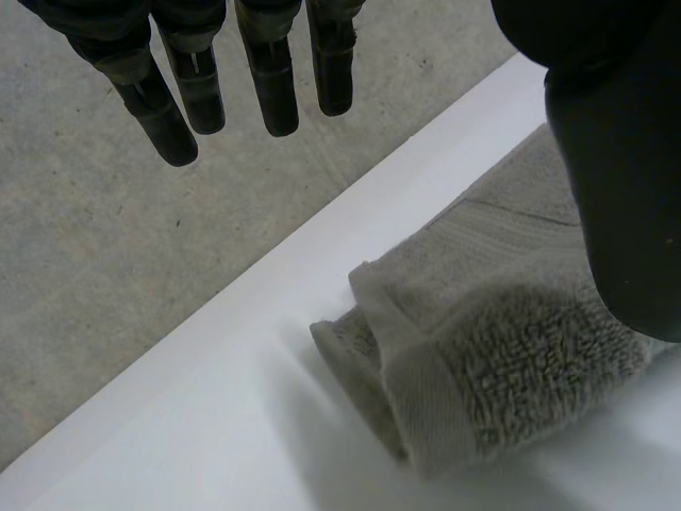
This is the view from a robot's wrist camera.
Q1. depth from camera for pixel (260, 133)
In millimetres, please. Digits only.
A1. 536

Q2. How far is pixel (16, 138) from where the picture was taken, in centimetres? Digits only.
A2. 43.7

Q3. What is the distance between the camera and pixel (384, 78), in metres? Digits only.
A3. 0.596

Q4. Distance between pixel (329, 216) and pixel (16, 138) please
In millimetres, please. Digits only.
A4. 348

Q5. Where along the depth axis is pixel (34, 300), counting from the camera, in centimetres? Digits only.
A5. 46.3

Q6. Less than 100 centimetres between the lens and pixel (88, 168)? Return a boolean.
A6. True

